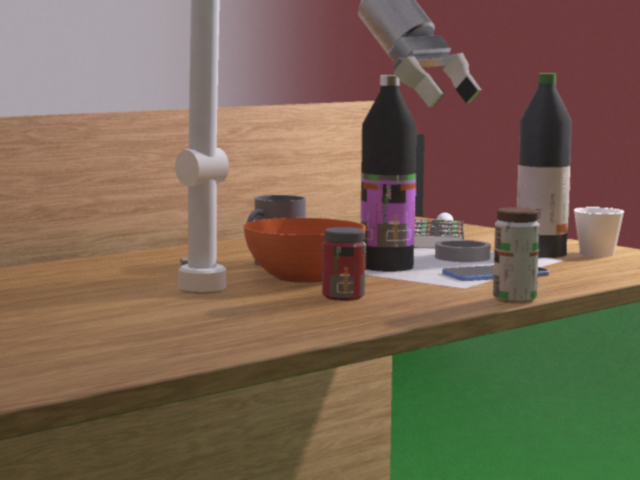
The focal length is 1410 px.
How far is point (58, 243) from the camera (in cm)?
240.7
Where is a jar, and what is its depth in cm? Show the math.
Pixel: (343, 264)
Edge pixels: (344, 227), (344, 300)
Size in the image = 300 - 227 = 73 px
True size ≈ 10.4 cm
Depth = focal length * true size / size in the image = 1410 * 10.4 / 73 = 200.9 cm
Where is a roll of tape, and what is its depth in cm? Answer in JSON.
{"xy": [462, 250], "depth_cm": 234.9}
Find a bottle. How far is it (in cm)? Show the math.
Pixel: (388, 180)
Edge pixels: (386, 271), (390, 75)
Size in the image = sqrt((390 - 386)^2 + (271 - 75)^2) = 196 px
True size ≈ 31.2 cm
Depth = focal length * true size / size in the image = 1410 * 31.2 / 196 = 224.4 cm
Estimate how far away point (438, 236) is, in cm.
249.3
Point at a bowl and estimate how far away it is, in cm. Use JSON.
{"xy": [291, 250], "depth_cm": 210.1}
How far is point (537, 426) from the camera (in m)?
4.303
